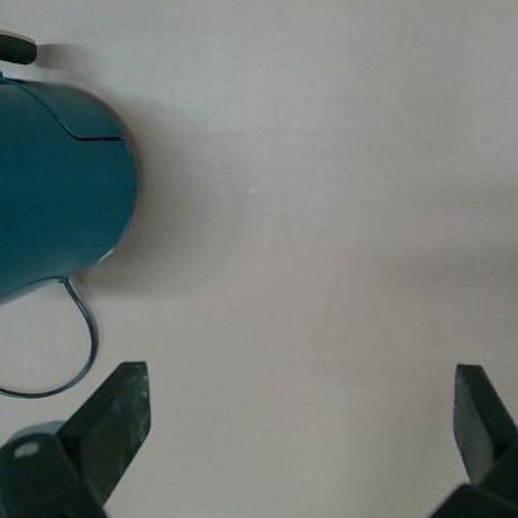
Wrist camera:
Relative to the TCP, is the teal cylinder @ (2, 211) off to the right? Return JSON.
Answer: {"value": false}
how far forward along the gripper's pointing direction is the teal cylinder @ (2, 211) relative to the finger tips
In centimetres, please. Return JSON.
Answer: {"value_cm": 22.7}
